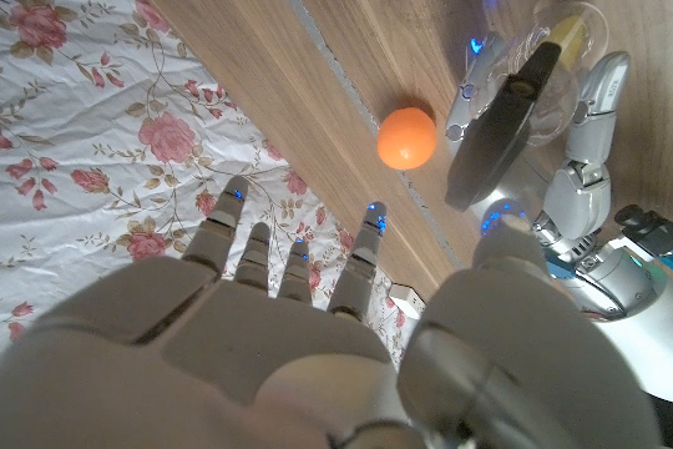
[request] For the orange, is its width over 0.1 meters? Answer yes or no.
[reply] no
